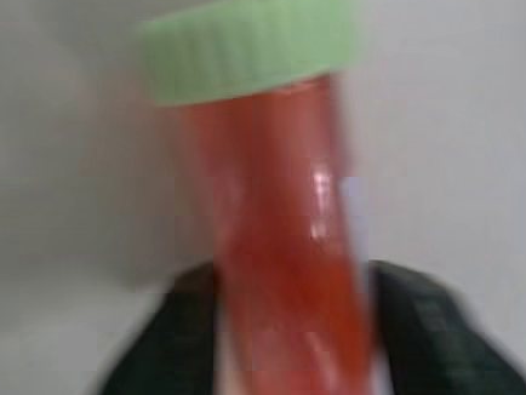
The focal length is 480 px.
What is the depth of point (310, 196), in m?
0.086
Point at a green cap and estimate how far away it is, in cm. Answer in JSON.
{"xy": [267, 40], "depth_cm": 7.2}
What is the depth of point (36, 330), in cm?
10.3
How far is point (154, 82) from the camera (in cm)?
8.3
